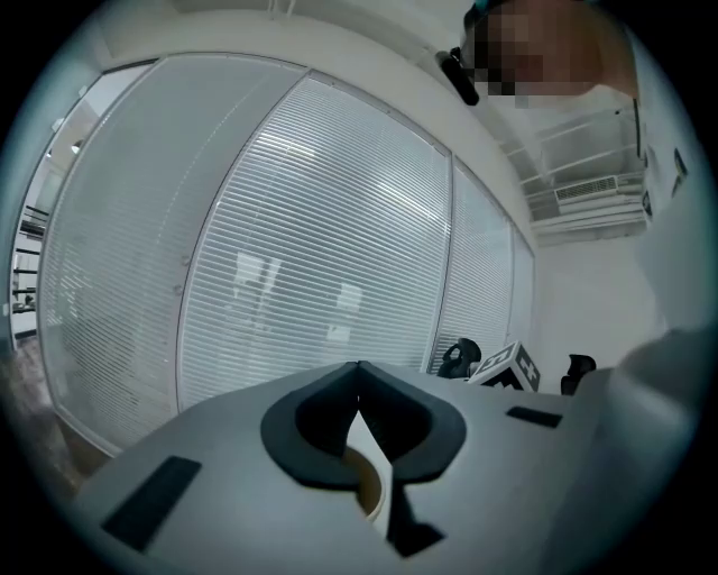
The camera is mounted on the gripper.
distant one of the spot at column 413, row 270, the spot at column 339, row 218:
The spot at column 413, row 270.
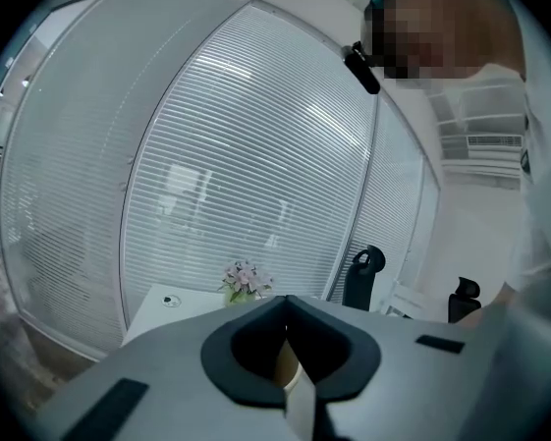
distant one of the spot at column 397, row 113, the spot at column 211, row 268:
The spot at column 397, row 113.
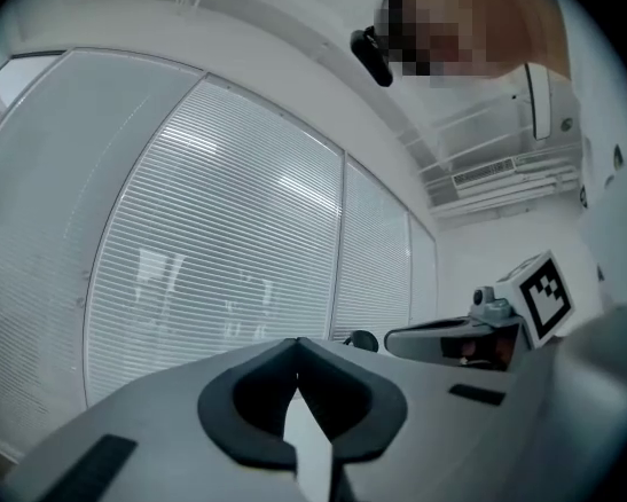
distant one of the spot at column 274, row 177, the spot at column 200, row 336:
The spot at column 274, row 177.
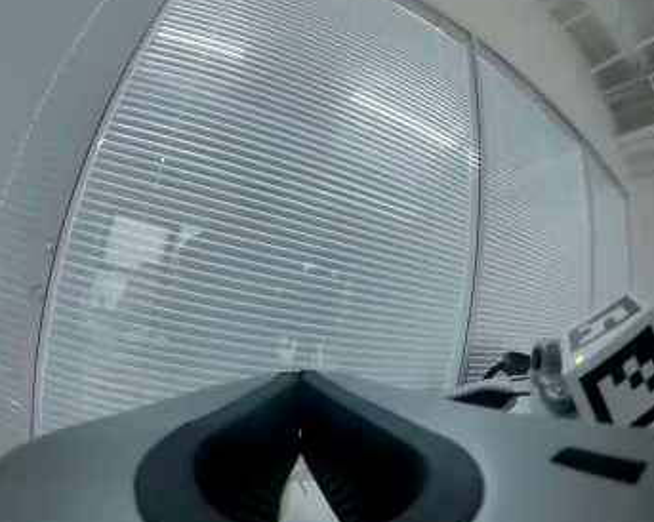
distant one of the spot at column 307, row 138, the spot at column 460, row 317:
The spot at column 460, row 317.
